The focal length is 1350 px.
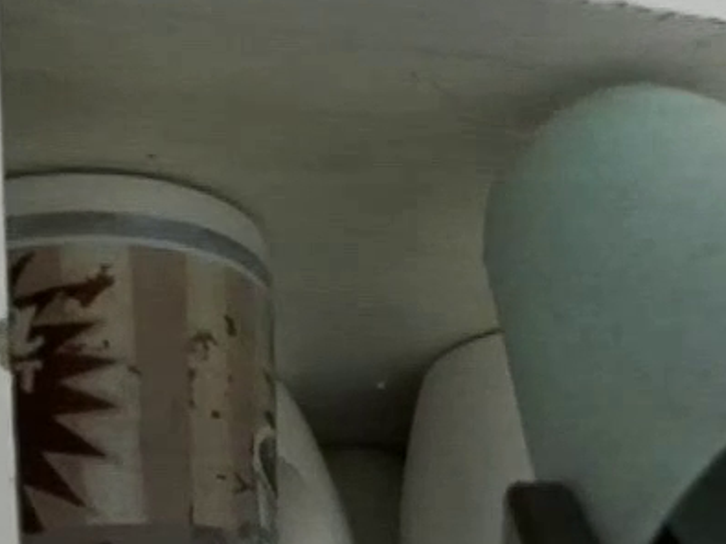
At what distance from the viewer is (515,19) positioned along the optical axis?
0.817ft

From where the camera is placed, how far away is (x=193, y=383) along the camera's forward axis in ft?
0.881

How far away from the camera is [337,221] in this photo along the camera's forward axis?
311 millimetres

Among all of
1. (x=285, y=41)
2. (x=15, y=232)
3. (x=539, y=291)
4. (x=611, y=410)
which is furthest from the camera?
(x=15, y=232)

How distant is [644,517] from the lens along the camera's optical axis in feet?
0.471

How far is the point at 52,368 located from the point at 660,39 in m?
0.132

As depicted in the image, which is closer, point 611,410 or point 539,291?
point 611,410

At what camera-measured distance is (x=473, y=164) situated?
0.965 feet

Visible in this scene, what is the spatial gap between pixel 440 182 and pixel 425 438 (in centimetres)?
11.2

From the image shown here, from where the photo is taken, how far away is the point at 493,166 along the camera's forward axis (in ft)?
0.975

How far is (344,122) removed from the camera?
0.271 m

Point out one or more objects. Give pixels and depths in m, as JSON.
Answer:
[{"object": "bottom shelf", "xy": [291, 76], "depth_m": 0.254}, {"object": "printed mug", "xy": [136, 423], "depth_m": 0.258}]

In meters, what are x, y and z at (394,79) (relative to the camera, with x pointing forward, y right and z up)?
(0.260, 0.006, 0.036)

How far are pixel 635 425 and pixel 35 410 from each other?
13.7cm

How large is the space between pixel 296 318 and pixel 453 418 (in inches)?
2.24

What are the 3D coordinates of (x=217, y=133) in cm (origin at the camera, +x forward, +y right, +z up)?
(26.9, -2.9, 2.7)

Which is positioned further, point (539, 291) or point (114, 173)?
point (114, 173)

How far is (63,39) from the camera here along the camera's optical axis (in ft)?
0.772
